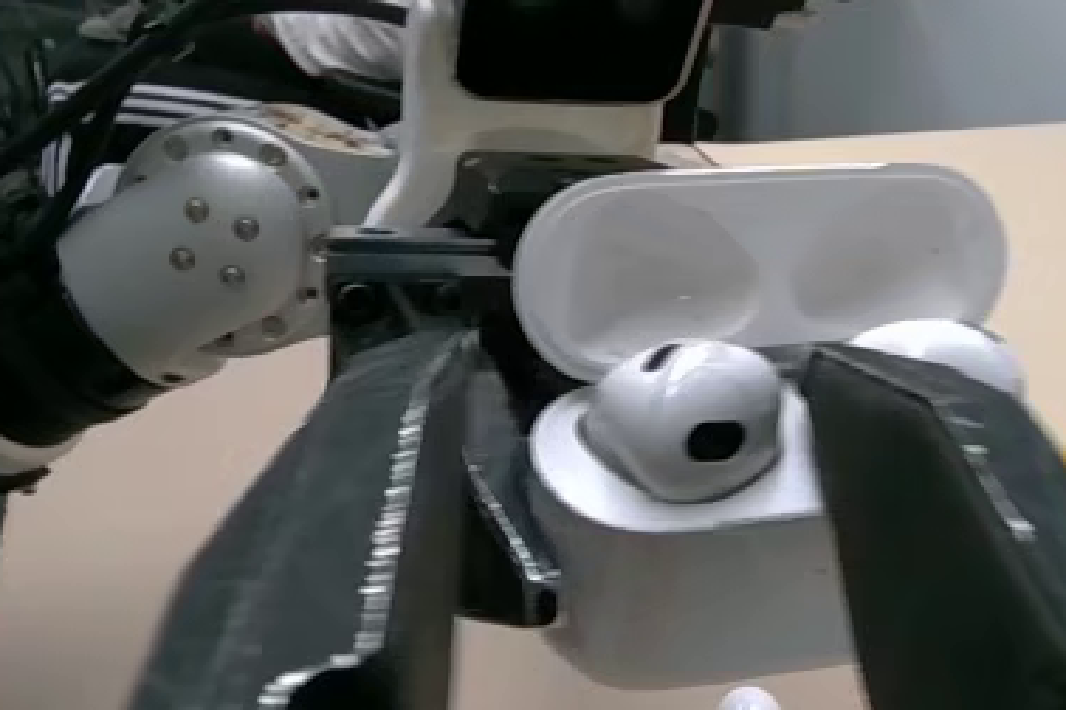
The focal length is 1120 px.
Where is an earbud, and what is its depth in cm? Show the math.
Location: (681, 421)
Endpoints: (585, 421), (776, 421)
Span in the image = 776 - 585 = 191 px
Real span ~ 2.0 cm
Depth = focal length * real span / span in the image = 1120 * 2.0 / 191 = 11.7 cm
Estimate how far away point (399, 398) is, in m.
0.08
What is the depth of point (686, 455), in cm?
11.1
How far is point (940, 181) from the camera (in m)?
0.13
